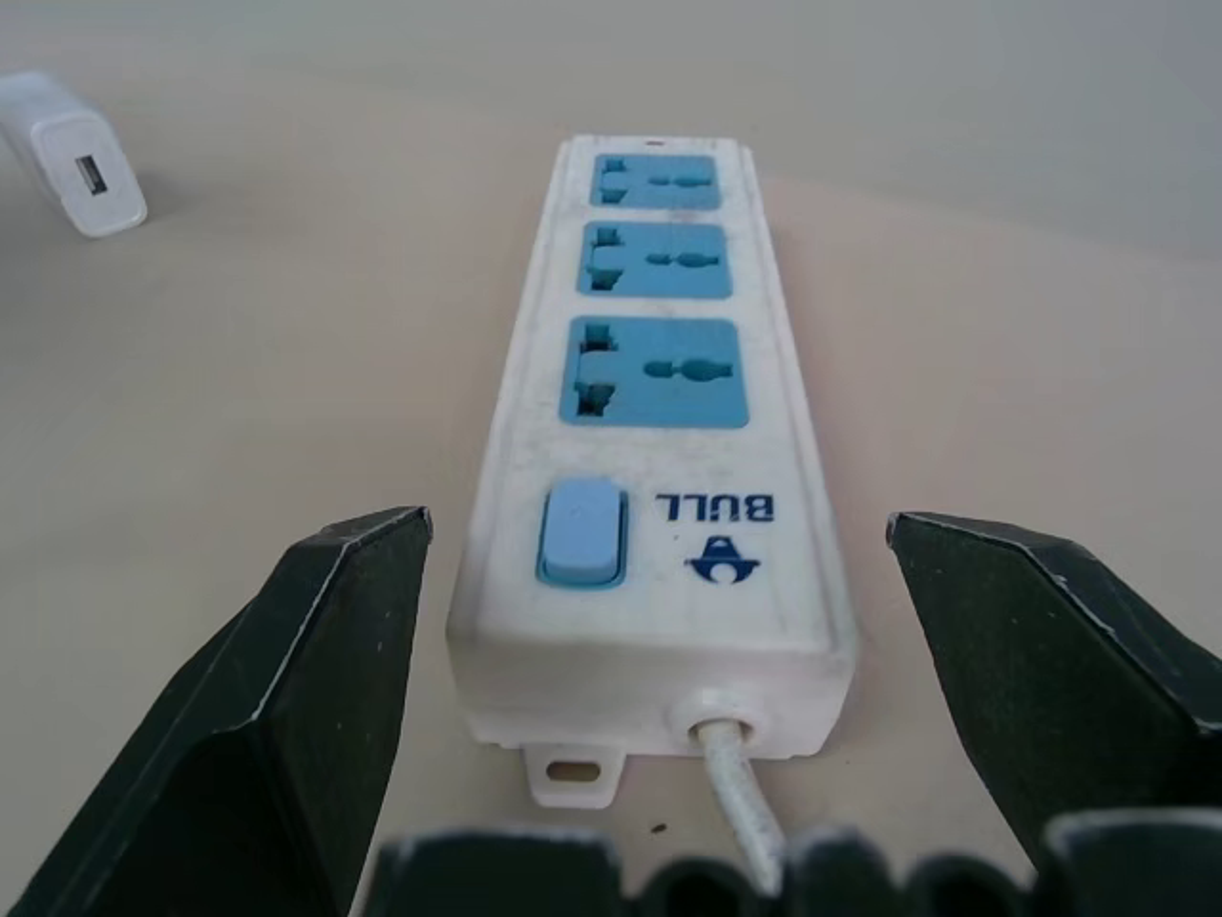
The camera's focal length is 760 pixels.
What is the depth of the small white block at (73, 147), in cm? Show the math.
Real size ≈ 2.9 cm
Edges: (35, 177), (108, 122)
Size in the image = √((108 − 35)² + (177 − 122)²) = 91 px
Depth = focal length × real size / size in the image = 760 × 2.9 / 91 = 24.2 cm
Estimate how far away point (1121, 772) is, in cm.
6.3
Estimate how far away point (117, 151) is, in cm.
24.5
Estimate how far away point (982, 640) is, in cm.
8.2
